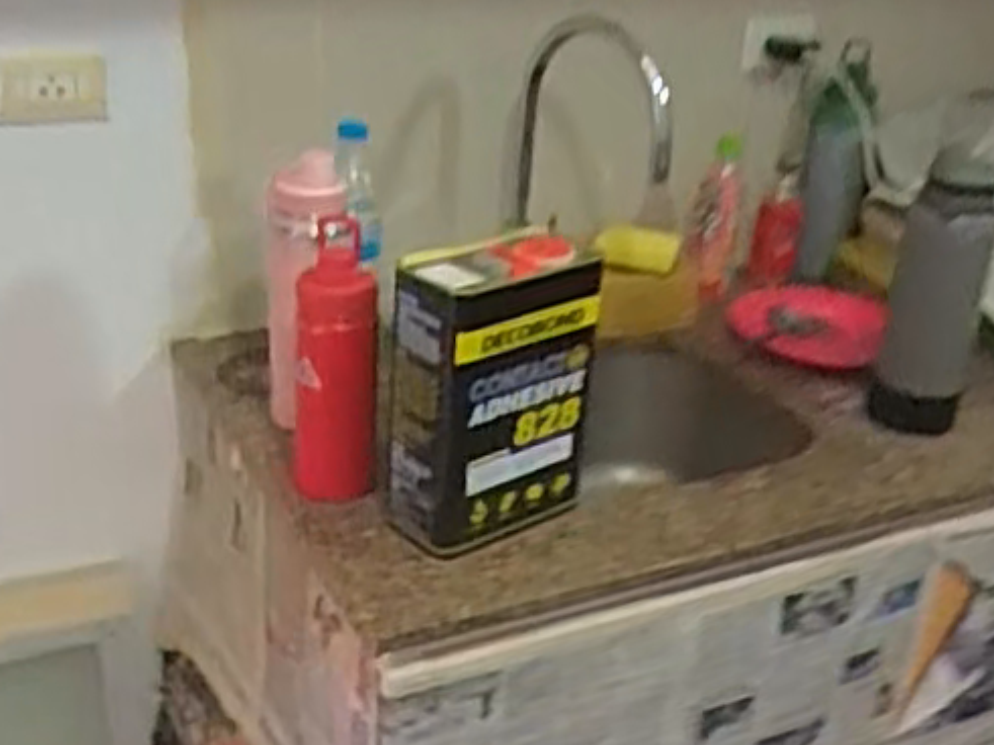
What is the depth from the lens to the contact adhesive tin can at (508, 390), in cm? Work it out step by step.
Edge pixels: (500, 234), (476, 548)
Physical span across the line of sight ≈ 26.9 cm
Span in the image = √((500 - 476)² + (548 - 234)²) = 315 px
Focal length ≈ 1240 px
Distance = focal length × physical span / span in the image = 1240 × 26.9 / 315 = 105.9 cm
